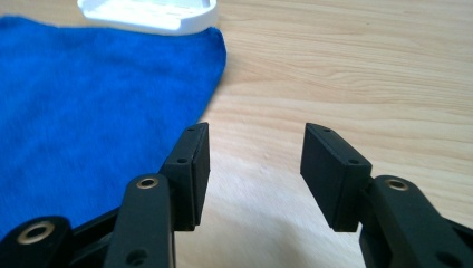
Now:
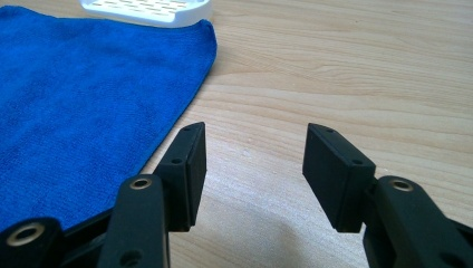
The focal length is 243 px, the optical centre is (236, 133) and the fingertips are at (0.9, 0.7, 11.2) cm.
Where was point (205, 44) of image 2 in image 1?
[214, 52]
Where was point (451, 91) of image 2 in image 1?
out of view
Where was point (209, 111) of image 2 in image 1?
[221, 124]
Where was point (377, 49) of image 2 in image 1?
[392, 53]
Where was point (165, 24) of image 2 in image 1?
[170, 31]
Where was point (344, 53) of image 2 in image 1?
[358, 58]
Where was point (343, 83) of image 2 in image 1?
[359, 90]
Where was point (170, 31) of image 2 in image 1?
[175, 39]
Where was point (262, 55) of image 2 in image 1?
[273, 62]
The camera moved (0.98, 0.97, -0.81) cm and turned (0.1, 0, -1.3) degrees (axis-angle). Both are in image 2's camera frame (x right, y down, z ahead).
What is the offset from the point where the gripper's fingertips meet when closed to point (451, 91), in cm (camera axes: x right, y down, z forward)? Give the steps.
Match in image 1: out of view, so can't triangulate
Depth by eye ≈ 18.1 cm
Right of the camera ≈ 16.2 cm
Down from the camera ≈ -3.2 cm
Offset = (right, down, depth) - fingertips = (16.2, -3.2, 18.1) - (0.9, 0.7, 11.2) = (15.3, -3.9, 6.9) cm
Between the fingers? no
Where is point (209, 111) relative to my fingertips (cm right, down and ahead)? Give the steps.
Match in image 1: (221, 124)
Lens distortion: small
With the camera's turn undone = (221, 124) rotated by (-0.1, 0, 1.3) degrees = (221, 124)
Disparity in y = 124 - 111 = 13 px
Pixels from centre = 124 - 133 = -9 px
Depth = (focal length × move down - pixels from centre × move ahead) / disparity = (243 × 0.97 - (-9) × (-0.81)) / 13 = (235.71 - 7.29) / 13 = 228.42 / 13 = 17.6 cm
Right of the camera = (x - centre x) × depth / focal length = (209 - 236) × 17.6 / 243 = -2.0 cm
Down from the camera = (y - centre y) × depth / focal length = (111 - 133) × 17.6 / 243 = -1.6 cm
Offset = (right, down, depth) - fingertips = (-2.0, -1.6, 17.6) - (0.9, 0.7, 11.2) = (-2.9, -2.3, 6.4) cm
Between the fingers? no
